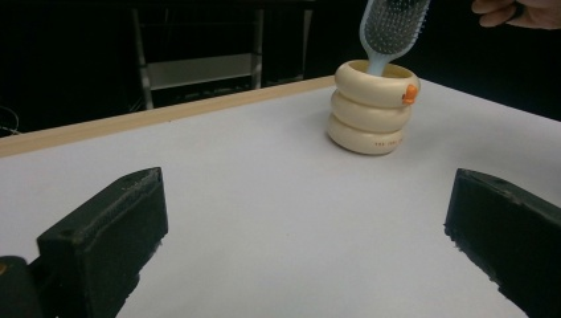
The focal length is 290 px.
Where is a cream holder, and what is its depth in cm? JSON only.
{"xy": [372, 100], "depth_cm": 32.4}
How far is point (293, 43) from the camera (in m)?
2.18
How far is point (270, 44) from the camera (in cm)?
205.6
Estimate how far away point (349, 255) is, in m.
0.23
